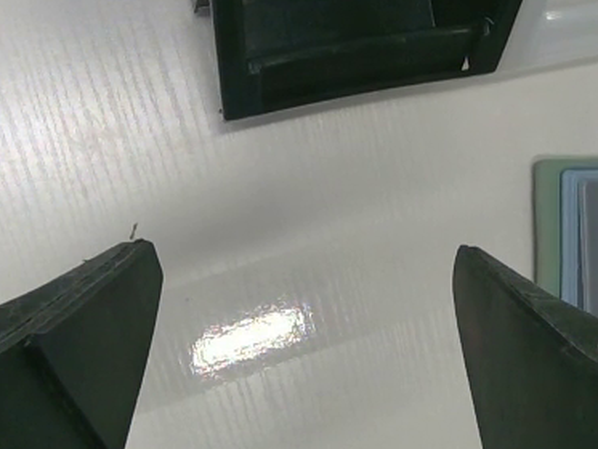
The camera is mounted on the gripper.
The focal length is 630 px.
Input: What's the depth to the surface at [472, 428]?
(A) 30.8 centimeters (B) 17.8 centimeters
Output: (A) 30.8 centimeters
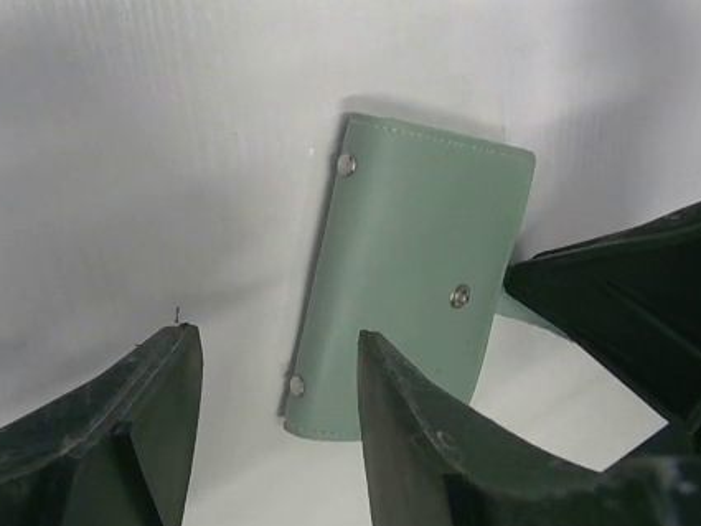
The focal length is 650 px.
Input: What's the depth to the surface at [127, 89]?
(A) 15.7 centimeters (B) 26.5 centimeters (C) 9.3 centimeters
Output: (A) 15.7 centimeters
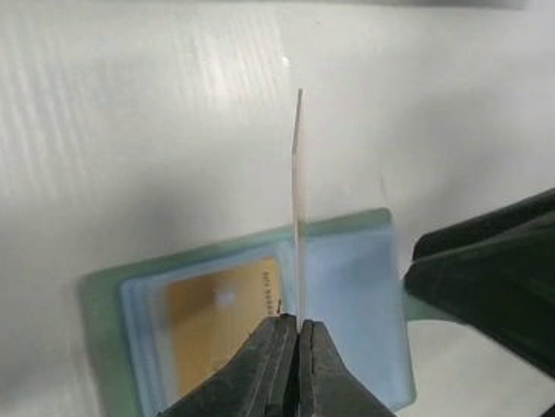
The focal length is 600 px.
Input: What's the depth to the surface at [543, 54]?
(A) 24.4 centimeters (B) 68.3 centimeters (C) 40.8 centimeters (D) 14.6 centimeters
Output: (C) 40.8 centimeters
